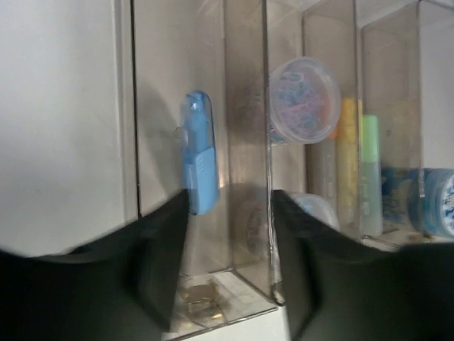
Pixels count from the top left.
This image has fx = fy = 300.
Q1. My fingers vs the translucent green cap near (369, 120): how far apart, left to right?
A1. 0.126 m right, approximately.

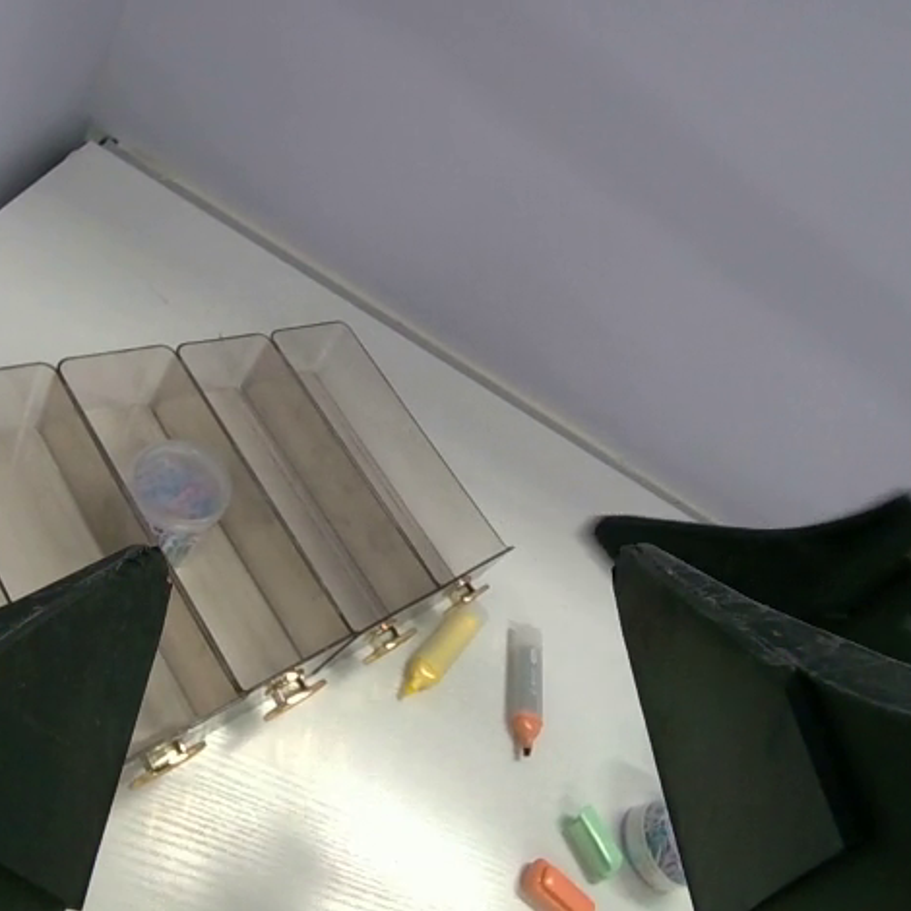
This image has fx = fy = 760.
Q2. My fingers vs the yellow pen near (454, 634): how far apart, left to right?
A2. 0.032 m right, approximately.

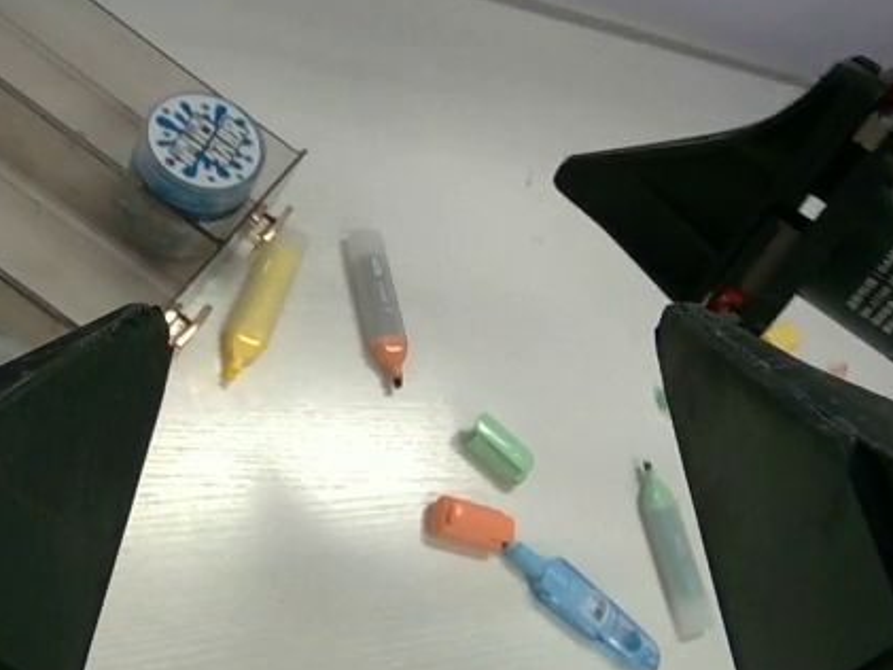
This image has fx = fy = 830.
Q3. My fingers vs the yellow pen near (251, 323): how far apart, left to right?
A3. 0.098 m left, approximately.

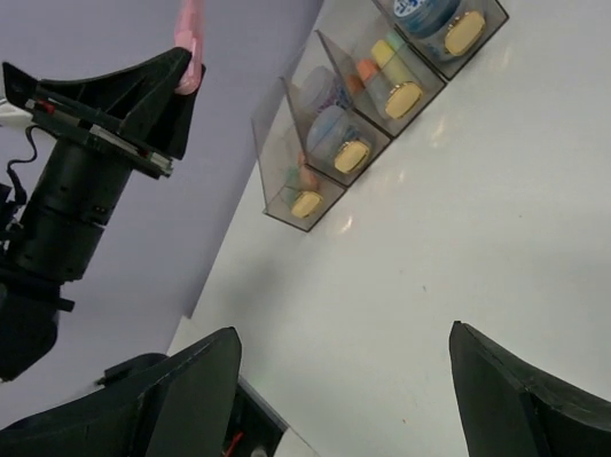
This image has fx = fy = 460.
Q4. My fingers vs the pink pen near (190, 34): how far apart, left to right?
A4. 0.129 m left, approximately.

